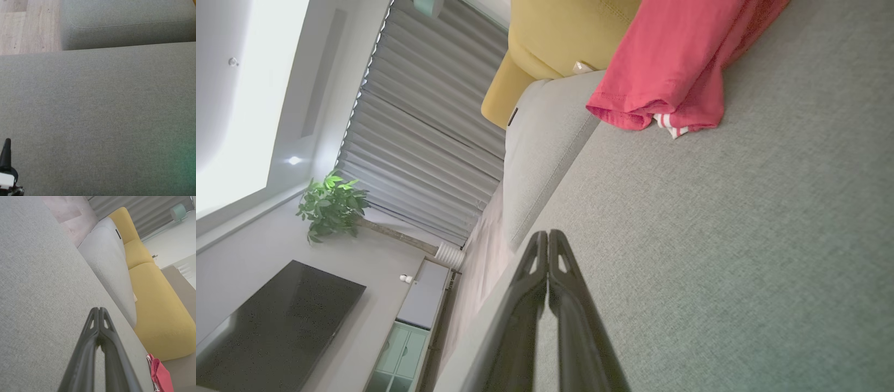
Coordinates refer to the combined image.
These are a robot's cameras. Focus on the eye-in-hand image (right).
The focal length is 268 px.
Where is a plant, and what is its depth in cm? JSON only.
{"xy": [330, 204], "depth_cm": 295.3}
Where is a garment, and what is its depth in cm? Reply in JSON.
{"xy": [676, 60], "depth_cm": 19.8}
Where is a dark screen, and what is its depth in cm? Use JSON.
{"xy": [267, 327], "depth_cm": 192.5}
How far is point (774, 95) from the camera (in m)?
0.163
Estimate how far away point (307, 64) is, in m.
2.660
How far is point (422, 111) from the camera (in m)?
3.491
